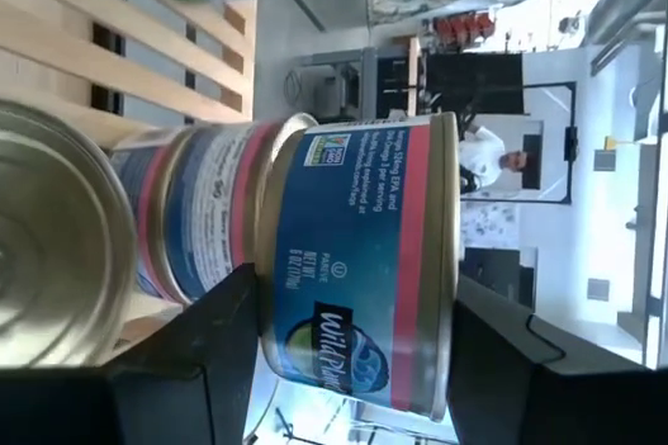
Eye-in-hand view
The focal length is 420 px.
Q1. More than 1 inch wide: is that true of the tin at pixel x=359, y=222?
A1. yes

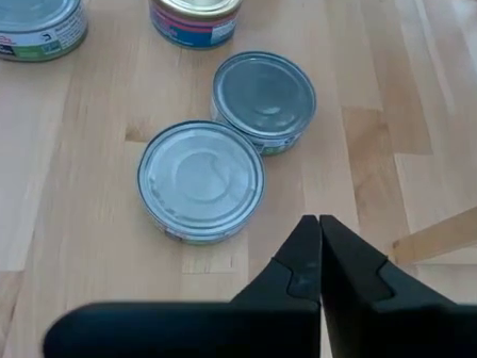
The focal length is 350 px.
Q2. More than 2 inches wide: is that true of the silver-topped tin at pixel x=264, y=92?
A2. yes

